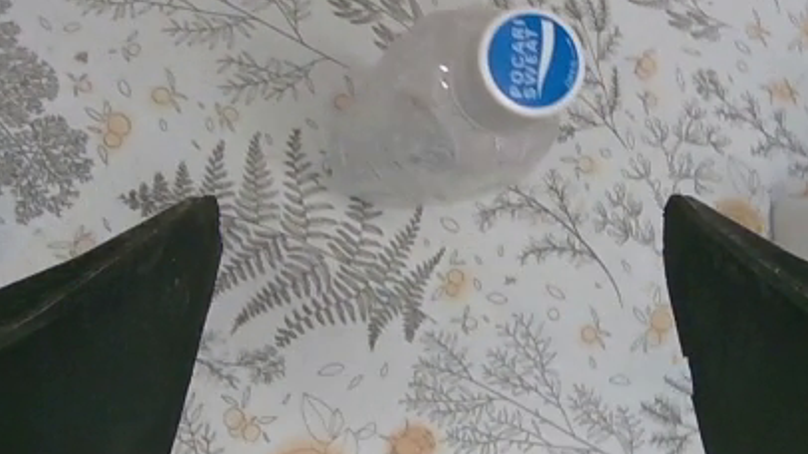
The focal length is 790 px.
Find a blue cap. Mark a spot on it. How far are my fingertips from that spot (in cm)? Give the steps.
Where the fingertips would meet: at (439, 215), depth ≈ 14.9 cm
Blue cap: at (532, 54), depth ≈ 22.0 cm
Forward = object depth - fingertip depth = 22.0 - 14.9 = 7.1 cm
Right of the fingertips ≈ 2.5 cm
Down from the fingertips ≈ -3.6 cm
Total distance = sqrt(forward^2 + right^2 + down^2) = sqrt(7.1^2 + 2.5^2 + (-3.6)^2) = 8.3 cm
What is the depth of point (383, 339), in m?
0.387
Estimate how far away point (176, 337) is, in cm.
12.6
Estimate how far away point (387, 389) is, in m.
0.384
